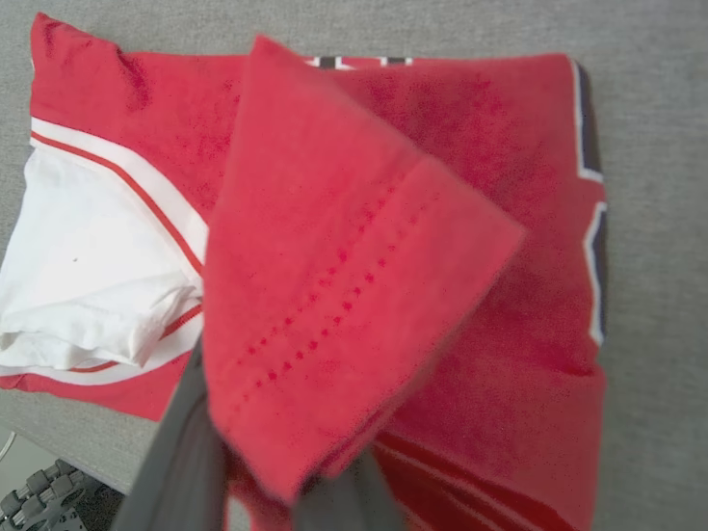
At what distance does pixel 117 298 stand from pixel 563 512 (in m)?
0.17

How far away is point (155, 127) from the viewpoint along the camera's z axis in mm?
206

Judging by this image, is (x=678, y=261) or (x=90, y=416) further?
(x=90, y=416)

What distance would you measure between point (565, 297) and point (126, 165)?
18.6 cm

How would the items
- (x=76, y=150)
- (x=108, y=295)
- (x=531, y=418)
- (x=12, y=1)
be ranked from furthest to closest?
(x=12, y=1) → (x=76, y=150) → (x=108, y=295) → (x=531, y=418)

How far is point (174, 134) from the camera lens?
0.20 meters

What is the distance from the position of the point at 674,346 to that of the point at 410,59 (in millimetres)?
127

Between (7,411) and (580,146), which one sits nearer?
(580,146)

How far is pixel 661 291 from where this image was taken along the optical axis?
0.16m

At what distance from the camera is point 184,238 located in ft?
0.62

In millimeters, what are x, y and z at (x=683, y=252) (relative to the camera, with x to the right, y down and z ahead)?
(94, -4, 155)

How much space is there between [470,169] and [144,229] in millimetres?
134

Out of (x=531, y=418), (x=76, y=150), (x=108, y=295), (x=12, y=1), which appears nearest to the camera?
(x=531, y=418)

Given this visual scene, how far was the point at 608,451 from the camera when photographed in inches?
6.17

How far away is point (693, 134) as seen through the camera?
157 mm

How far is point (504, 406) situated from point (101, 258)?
17.2cm

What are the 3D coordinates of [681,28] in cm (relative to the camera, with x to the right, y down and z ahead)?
(9.8, -7.2, 16.2)

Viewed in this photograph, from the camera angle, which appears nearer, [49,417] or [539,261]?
[539,261]

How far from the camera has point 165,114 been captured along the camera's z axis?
0.674ft

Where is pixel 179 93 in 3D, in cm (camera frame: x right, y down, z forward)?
(-7.9, -7.9, 20.5)

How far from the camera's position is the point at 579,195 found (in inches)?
6.36

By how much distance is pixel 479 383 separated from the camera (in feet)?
0.51
